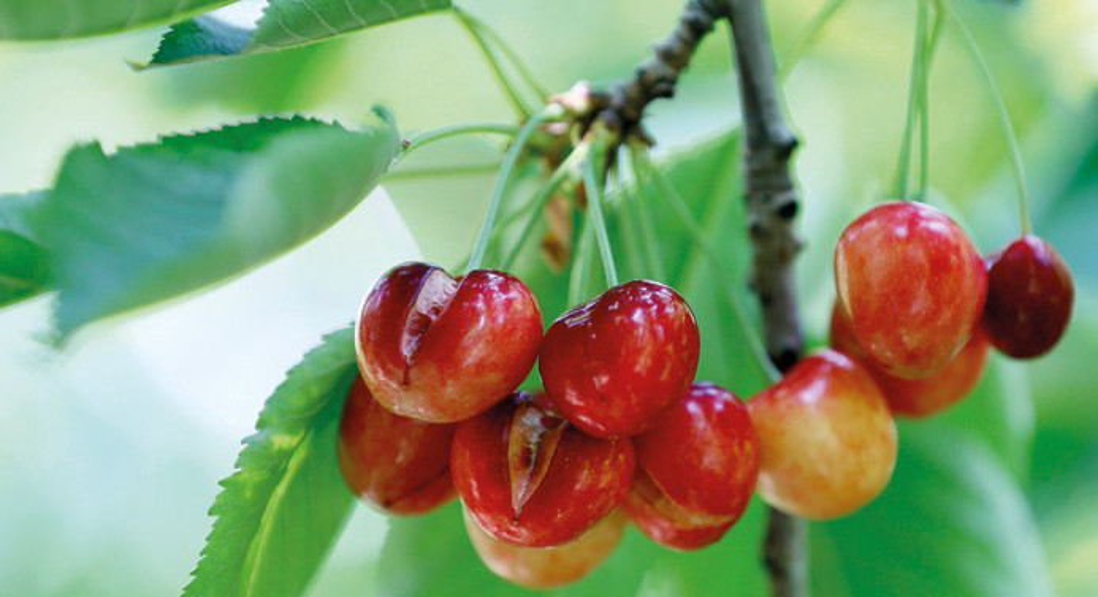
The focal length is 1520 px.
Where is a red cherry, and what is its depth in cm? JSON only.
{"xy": [536, 474], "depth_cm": 18.7}
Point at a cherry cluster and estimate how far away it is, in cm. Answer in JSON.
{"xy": [655, 399], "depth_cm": 18.4}
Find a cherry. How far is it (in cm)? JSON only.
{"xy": [446, 341], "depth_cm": 18.3}
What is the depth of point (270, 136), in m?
0.172
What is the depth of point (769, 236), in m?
0.249
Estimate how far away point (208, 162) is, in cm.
17.0
